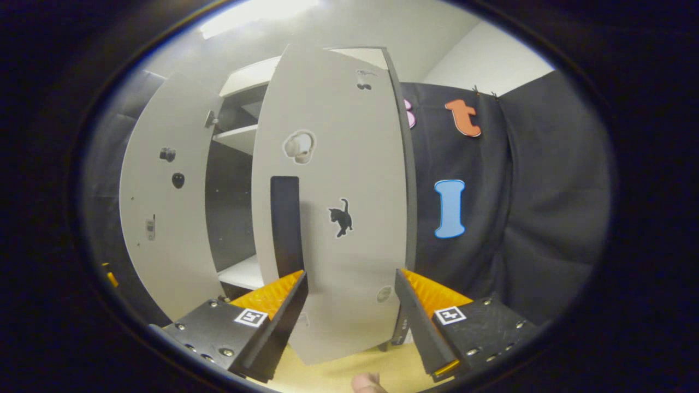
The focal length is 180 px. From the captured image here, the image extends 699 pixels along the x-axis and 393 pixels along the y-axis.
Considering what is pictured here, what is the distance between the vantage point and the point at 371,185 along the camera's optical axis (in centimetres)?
26.6

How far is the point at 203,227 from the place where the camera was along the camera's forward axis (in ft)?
1.095

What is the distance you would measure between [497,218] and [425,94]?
0.901 meters

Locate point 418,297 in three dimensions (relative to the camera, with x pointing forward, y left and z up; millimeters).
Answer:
(97, -47, -76)

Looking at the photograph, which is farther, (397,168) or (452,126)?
(452,126)

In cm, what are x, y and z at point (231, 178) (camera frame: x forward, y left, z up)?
(49.4, 40.4, 8.5)

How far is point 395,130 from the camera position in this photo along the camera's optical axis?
0.919 feet

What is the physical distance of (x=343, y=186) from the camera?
25.2cm

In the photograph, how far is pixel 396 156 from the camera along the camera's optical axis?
279 mm

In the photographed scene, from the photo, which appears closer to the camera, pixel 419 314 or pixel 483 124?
pixel 419 314

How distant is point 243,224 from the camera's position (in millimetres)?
561

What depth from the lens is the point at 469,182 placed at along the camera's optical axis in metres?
0.740

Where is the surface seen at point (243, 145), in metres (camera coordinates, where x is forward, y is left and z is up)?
(0.481, 0.357, 0.211)

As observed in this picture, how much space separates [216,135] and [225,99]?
0.494 feet

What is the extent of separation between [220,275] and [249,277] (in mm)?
97

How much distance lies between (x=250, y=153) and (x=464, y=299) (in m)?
0.758

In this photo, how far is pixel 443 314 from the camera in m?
0.064

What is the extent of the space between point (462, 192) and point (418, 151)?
13.07 inches

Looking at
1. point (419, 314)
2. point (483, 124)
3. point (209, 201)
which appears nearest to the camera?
point (419, 314)

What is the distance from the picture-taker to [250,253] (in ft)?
1.913

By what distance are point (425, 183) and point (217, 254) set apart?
0.905 metres

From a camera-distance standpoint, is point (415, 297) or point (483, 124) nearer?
point (415, 297)

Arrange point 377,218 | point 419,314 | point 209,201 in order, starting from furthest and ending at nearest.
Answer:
point 209,201, point 377,218, point 419,314
